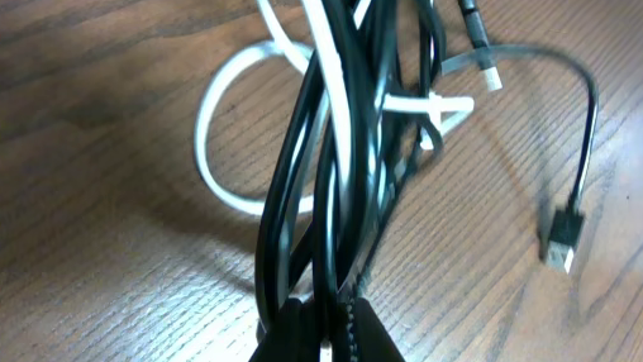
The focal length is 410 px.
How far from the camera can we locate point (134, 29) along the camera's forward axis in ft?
0.486

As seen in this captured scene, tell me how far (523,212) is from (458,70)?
8.7cm

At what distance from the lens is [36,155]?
13.4 centimetres

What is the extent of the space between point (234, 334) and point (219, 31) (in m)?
0.118

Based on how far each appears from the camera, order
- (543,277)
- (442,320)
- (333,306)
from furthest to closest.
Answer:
(543,277) > (442,320) > (333,306)

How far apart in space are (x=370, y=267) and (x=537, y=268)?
111 millimetres

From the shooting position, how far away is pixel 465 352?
20.4 cm

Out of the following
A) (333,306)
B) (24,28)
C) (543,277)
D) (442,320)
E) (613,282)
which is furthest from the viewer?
(613,282)

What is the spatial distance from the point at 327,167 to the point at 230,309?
90 mm

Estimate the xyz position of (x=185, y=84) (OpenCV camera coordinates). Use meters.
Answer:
(-0.051, -0.036, 0.155)

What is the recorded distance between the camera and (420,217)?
0.646 ft

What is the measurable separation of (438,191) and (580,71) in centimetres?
14.1

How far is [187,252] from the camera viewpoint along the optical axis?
0.152 meters

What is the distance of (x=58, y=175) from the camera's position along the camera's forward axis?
136 millimetres

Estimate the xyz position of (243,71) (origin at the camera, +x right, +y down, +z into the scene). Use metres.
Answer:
(-0.031, -0.044, 0.164)

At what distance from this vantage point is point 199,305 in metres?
0.152

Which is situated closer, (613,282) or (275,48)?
(275,48)

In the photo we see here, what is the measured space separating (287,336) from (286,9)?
141 millimetres

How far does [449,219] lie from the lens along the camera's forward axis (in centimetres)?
20.4

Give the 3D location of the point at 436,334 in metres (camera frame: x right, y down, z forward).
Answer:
(0.055, 0.074, 0.197)

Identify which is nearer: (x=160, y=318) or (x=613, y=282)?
(x=160, y=318)

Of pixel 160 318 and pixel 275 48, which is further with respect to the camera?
pixel 275 48

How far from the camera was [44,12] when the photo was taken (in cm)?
13.7
